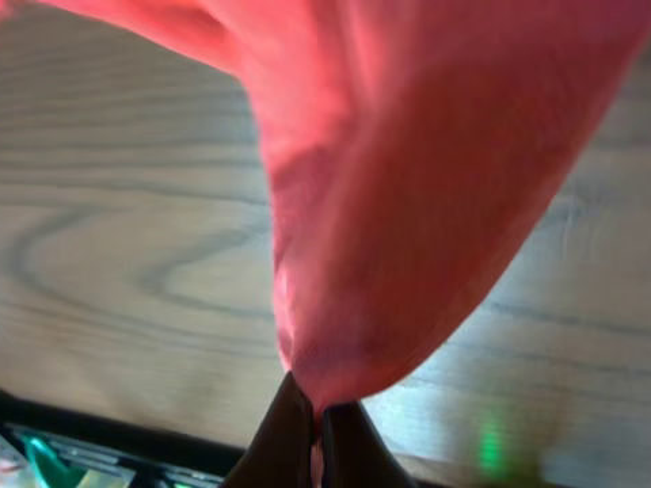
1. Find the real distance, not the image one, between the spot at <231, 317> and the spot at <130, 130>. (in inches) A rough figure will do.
4 inches
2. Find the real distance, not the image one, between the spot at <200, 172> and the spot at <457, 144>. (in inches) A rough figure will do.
4 inches
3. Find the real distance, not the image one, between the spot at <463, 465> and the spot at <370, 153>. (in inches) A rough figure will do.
7 inches
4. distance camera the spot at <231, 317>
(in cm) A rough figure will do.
21 centimetres
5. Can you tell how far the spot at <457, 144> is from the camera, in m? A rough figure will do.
0.13 metres
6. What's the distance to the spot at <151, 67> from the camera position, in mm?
141 millimetres
